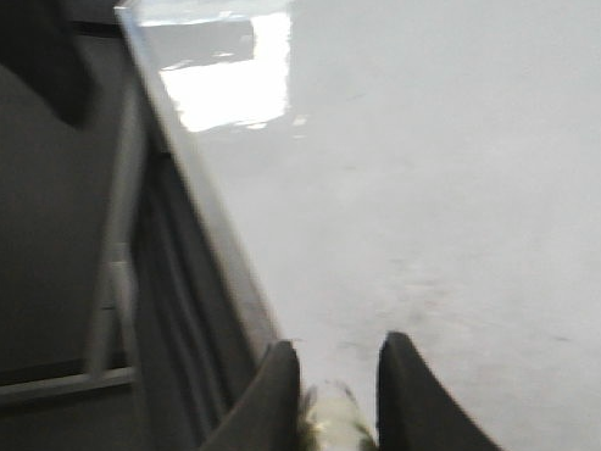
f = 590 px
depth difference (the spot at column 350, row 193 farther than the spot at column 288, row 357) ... 288 mm
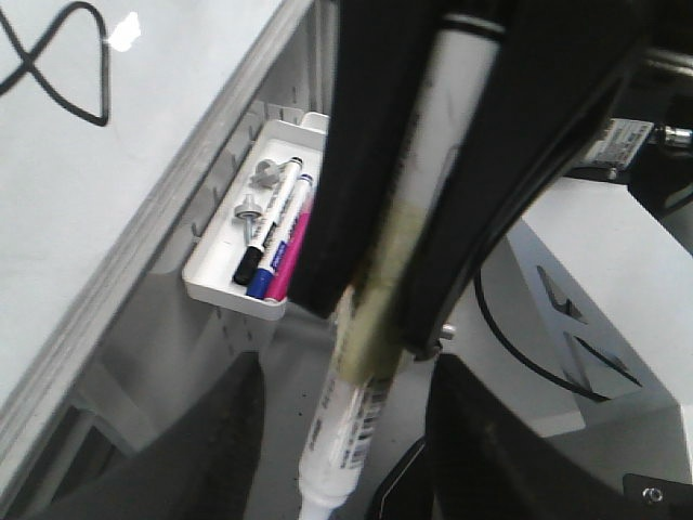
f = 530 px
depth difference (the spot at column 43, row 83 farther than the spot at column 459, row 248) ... 149 mm
